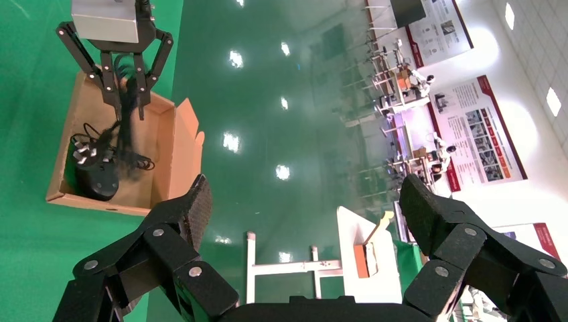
Q1. camera to point <133, 255> distance pls
A1. It's 9.5 centimetres away.

Q2. Where in the image can you see any box?
A2. <164, 153>

Q3. How much extra distance from the camera does point <345, 219> have compared with point <94, 174>?
A3. About 100.6 centimetres.

